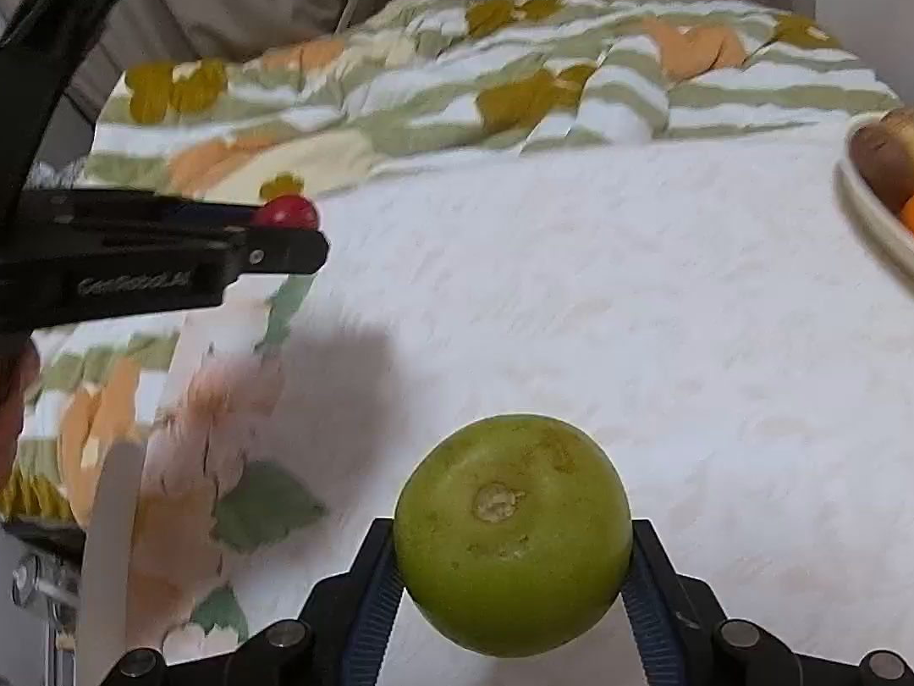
Measuring each object's horizontal distance from the right edge of the image, which is closer, the kiwi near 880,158 or the large green fruit near 514,533?
the kiwi

Reading this photo right to left, which comes first, the kiwi or the large green fruit near 514,533?
the kiwi

Sorting by position in the frame with the highest in the image listed first, which of the large green fruit near 514,533 or the kiwi comes first?
the kiwi

Within the frame, could more equal-width items be lined up side by side to the left of the plate near 904,246 than to its right?
yes

